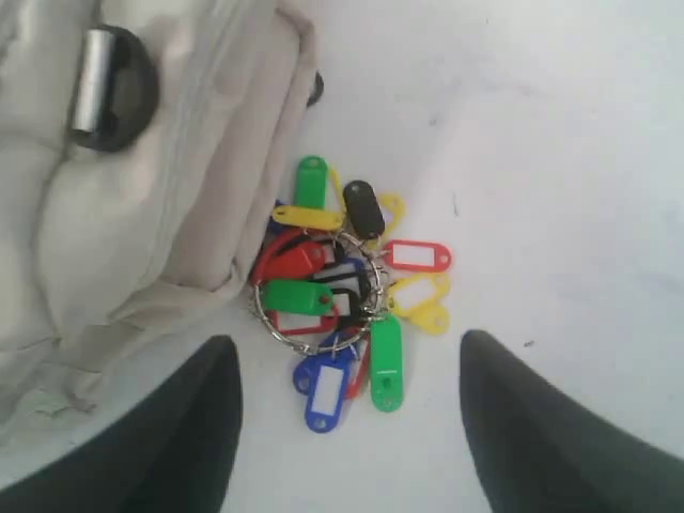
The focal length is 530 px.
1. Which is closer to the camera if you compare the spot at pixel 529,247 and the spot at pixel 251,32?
the spot at pixel 251,32
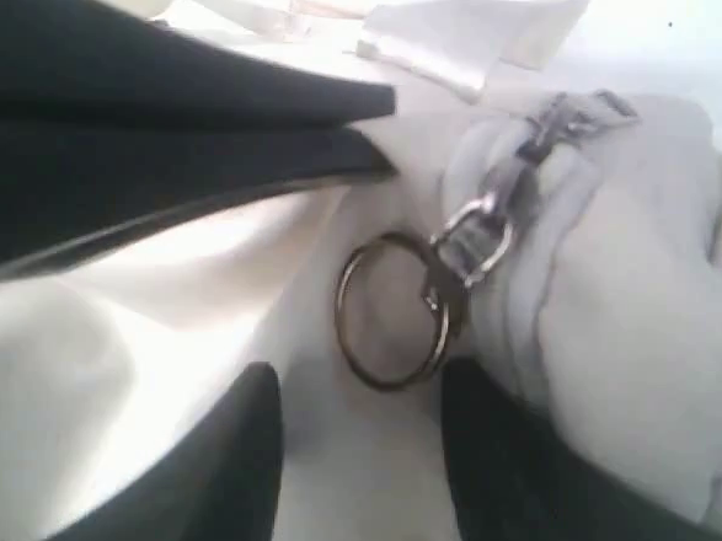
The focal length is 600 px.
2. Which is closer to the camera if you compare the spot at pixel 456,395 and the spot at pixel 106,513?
the spot at pixel 106,513
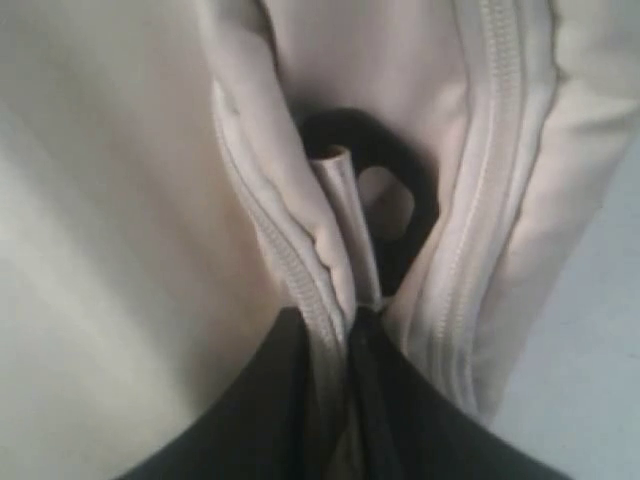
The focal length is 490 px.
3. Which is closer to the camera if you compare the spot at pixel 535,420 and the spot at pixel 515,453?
the spot at pixel 515,453
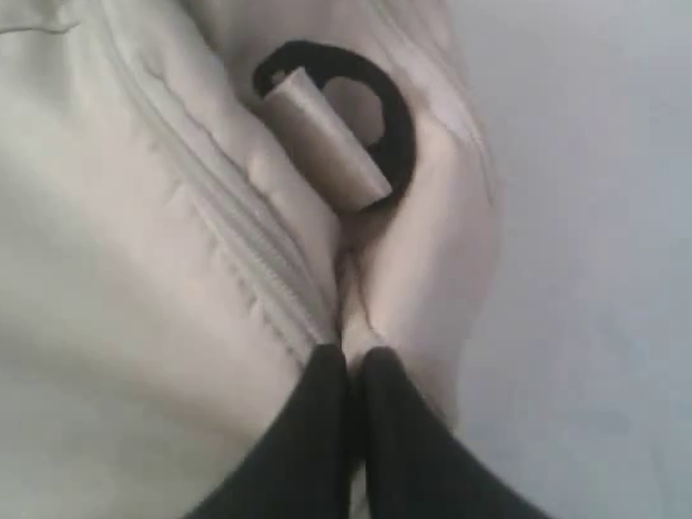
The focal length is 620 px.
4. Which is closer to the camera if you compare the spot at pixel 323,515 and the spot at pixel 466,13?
the spot at pixel 323,515
